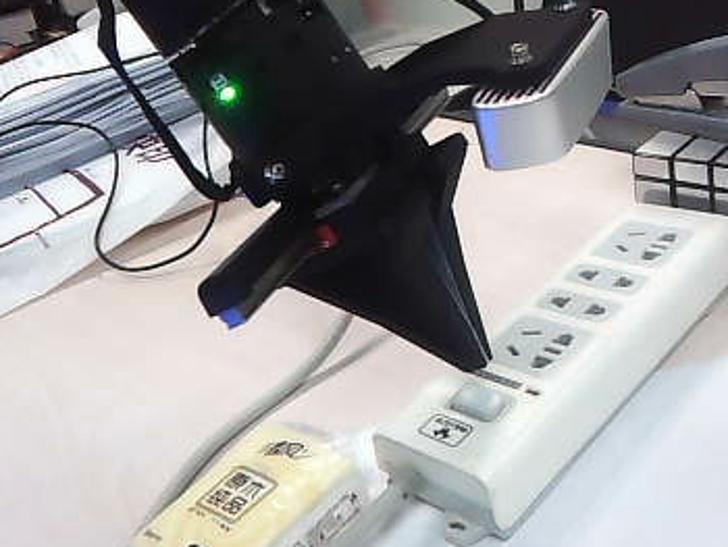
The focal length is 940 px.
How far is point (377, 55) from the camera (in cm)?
89.3
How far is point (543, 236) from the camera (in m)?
0.528
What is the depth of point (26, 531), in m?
0.421
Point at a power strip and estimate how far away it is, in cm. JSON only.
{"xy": [485, 437], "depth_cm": 34.1}
